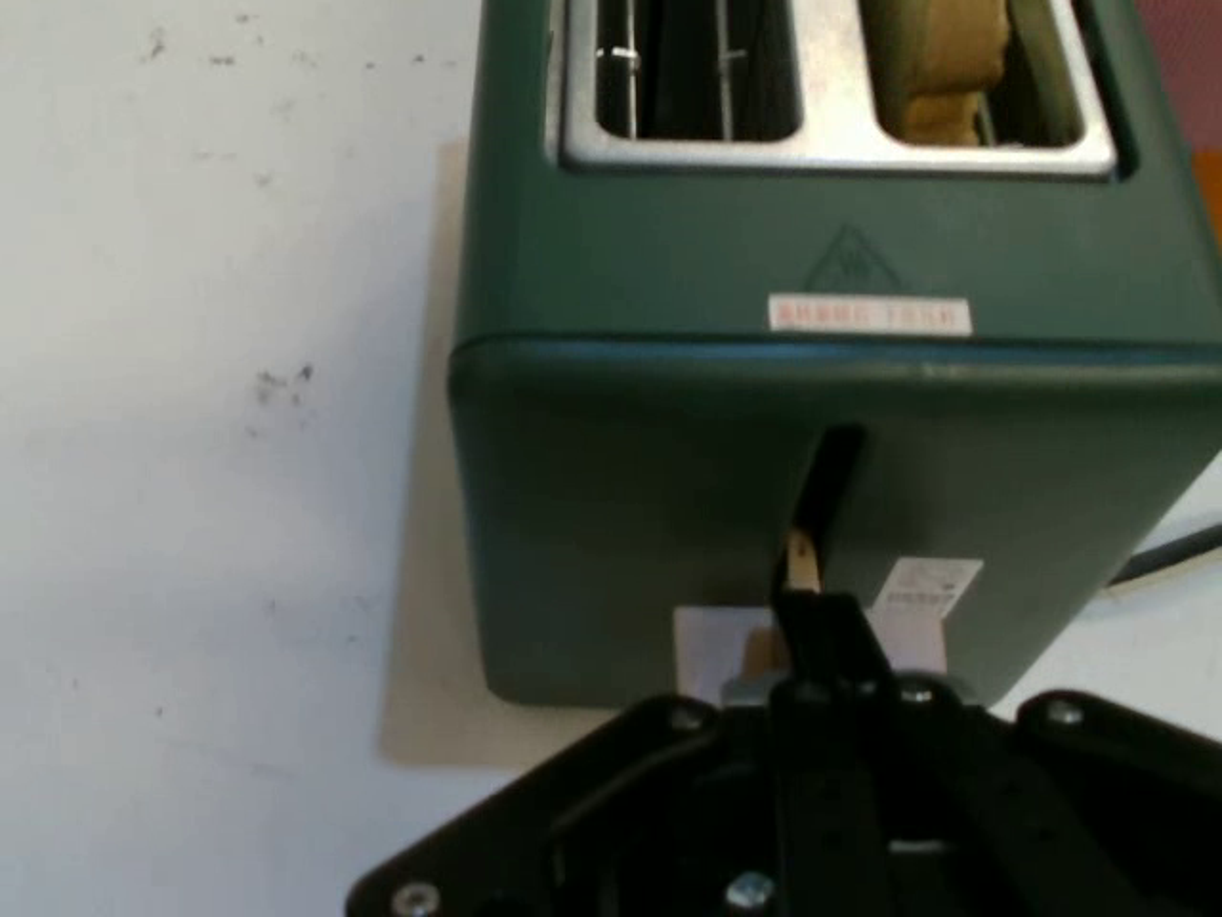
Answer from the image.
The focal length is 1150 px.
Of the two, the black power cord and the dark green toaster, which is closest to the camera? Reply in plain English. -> Between the black power cord and the dark green toaster, the one more in the foreground is the dark green toaster.
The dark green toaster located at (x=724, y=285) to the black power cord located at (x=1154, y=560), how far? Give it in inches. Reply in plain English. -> The distance separating the dark green toaster located at (x=724, y=285) and the black power cord located at (x=1154, y=560) is roughly 8.7 inches.
